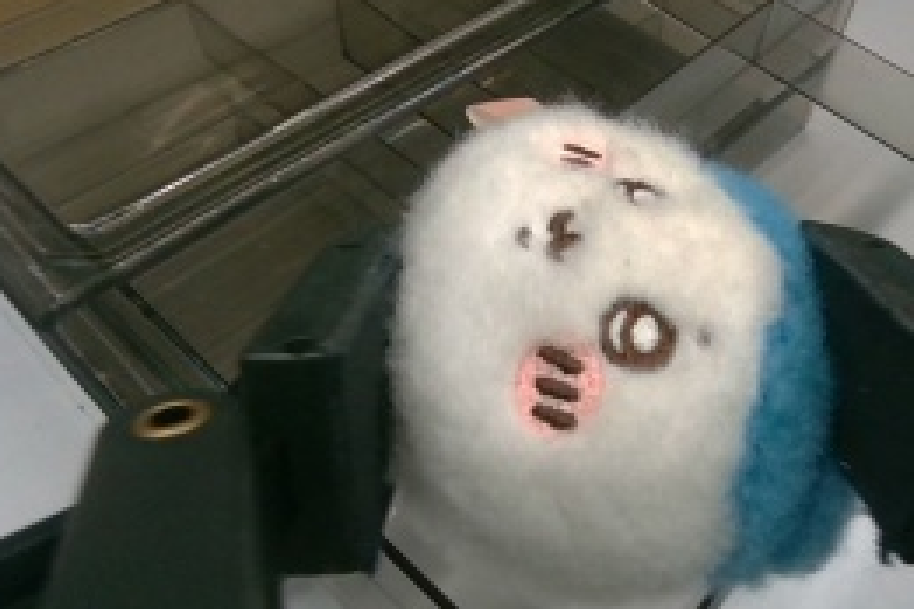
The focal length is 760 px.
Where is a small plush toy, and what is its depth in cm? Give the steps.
Location: (611, 372)
Endpoints: (395, 361), (821, 330)
Span in pixels = sqrt((821 - 395)^2 + (361 - 330)^2) = 427 px
True span ≈ 5.2 cm
Distance from the camera = focal length * true span / span in pixels = 760 * 5.2 / 427 = 9.3 cm
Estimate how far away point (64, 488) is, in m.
0.182
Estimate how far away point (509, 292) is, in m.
0.089
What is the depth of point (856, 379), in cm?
8.9
